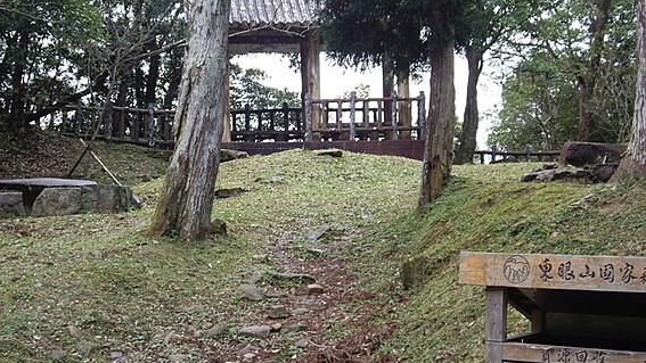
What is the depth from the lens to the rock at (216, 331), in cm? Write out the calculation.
Edges: (205, 336), (226, 326)
Physical size across the line of sight ≈ 22.3 cm
Size in pixels = sqrt((226 - 205)^2 + (336 - 326)^2) = 23 px
Focal length ≈ 740 px
Distance from the camera = focal length * physical size / size in pixels = 740 * 22.3 / 23 = 717.5 cm
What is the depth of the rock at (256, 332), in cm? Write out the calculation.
Edges: (237, 331), (270, 331)
Physical size across the line of sight ≈ 30.8 cm
Size in pixels = 270 - 237 = 33 px
Distance from the camera = focal length * physical size / size in pixels = 740 * 30.8 / 33 = 690.7 cm
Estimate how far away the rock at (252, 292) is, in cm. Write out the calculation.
Edges: (241, 291), (265, 296)
Physical size across the line of sight ≈ 26.3 cm
Size in pixels = sqrt((265 - 241)^2 + (296 - 291)^2) = 25 px
Distance from the camera = focal length * physical size / size in pixels = 740 * 26.3 / 25 = 778.5 cm
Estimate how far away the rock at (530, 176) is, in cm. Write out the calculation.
Edges: (520, 178), (539, 175)
Physical size across the line of sight ≈ 24.2 cm
Size in pixels = sqrt((539 - 520)^2 + (178 - 175)^2) = 19 px
Distance from the camera = focal length * physical size / size in pixels = 740 * 24.2 / 19 = 942.5 cm
